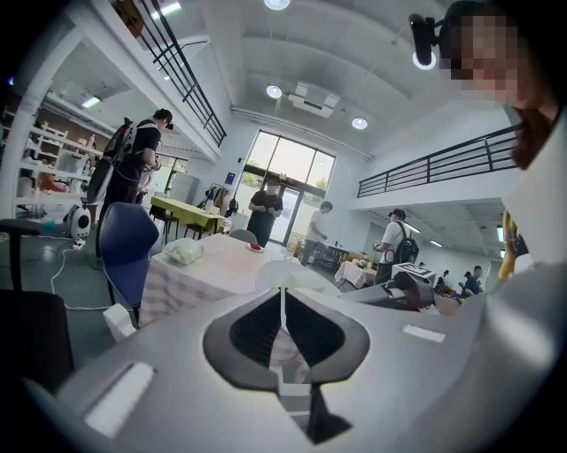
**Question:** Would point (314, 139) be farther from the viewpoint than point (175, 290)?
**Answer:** Yes.

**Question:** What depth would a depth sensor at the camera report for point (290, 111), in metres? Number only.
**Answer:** 4.18

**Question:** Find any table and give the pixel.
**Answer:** (208, 266)

